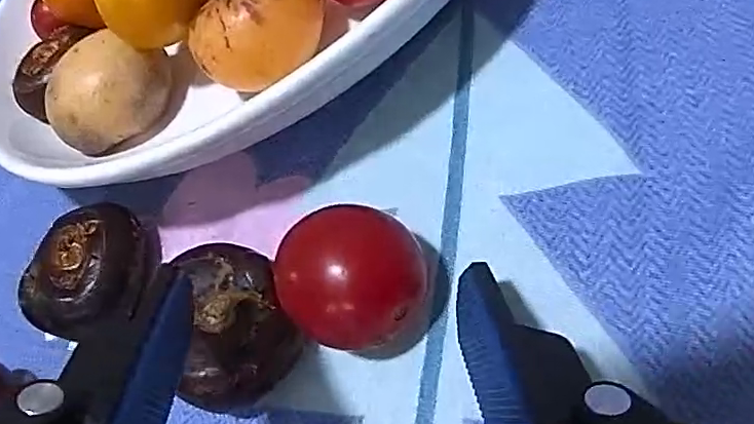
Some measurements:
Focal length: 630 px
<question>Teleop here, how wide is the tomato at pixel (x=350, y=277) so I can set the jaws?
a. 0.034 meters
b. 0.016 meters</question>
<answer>a</answer>
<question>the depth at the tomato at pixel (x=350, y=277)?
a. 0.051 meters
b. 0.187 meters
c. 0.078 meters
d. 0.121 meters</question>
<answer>d</answer>
